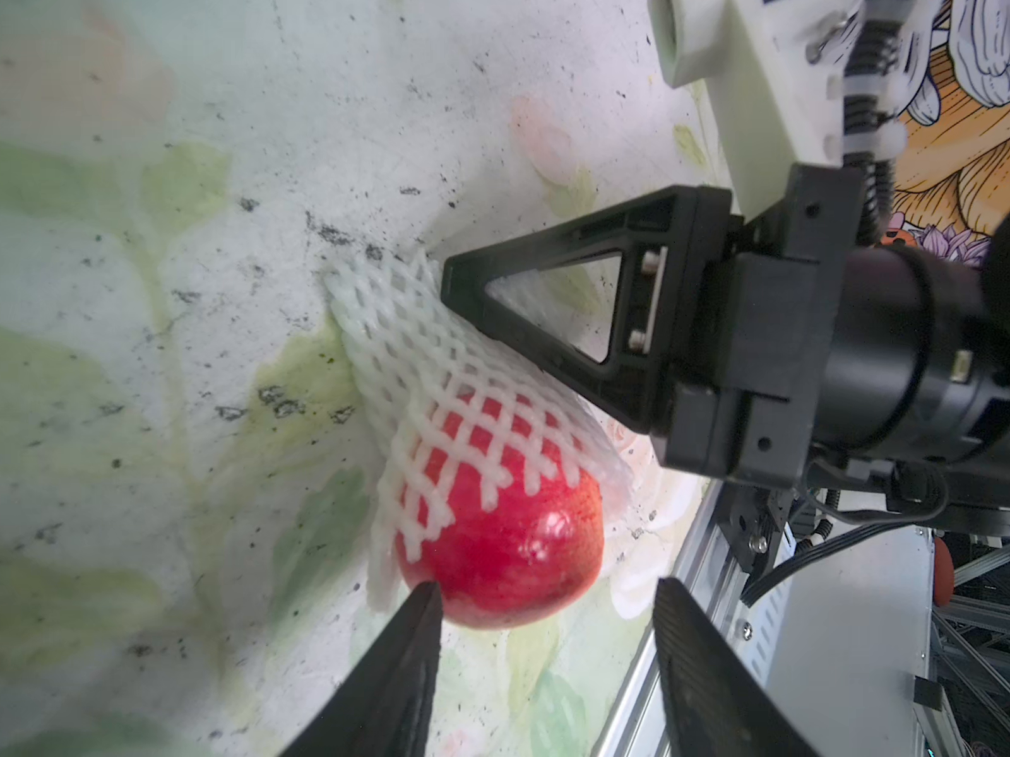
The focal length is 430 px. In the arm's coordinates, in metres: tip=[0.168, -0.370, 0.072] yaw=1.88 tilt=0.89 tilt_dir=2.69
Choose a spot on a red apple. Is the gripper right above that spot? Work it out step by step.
Red apple: pixel (510, 543)
Spot straight below the gripper: (542, 600)
Error right in the image ≈ -0.008 m
Error up in the image ≈ 0.013 m
Image right, in the arm's axes = (cos(yaw), sin(yaw)) = (cos(1.88), sin(1.88)) = (-0.304, 0.953)
Image up, in the arm's axes = (-sin(yaw), cos(yaw)) = (-0.953, -0.304)
Move = error right × image right + error up × image up = -0.008 × (-0.304, 0.953) + 0.013 × (-0.953, -0.304) = (-0.010, -0.012) m
Goal = tip + move = (0.168, -0.370) + (-0.010, -0.012) = (0.158, -0.382) m
Distance to move = √((-0.010)² + (-0.012)²) = 0.016 m
Lined up (within 0.02 m)? 0.016 < 0.02, so yes
